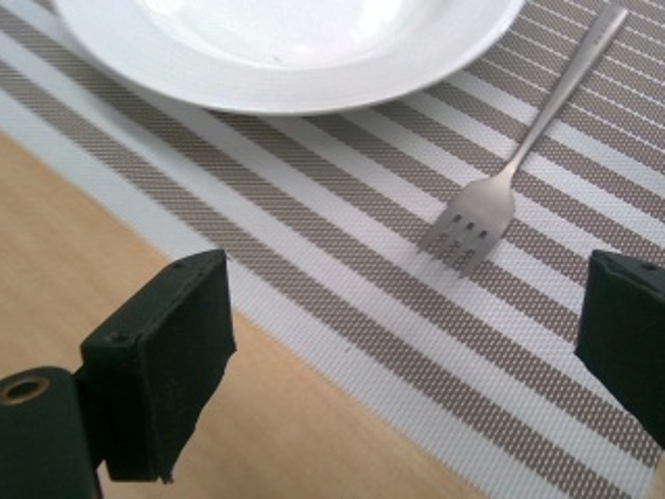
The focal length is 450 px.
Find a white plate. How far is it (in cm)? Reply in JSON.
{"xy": [279, 53], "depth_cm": 20.7}
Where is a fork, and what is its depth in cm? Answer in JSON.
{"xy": [508, 173], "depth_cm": 19.0}
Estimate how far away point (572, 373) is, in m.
0.158
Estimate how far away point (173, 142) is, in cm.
19.4
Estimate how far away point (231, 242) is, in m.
0.176
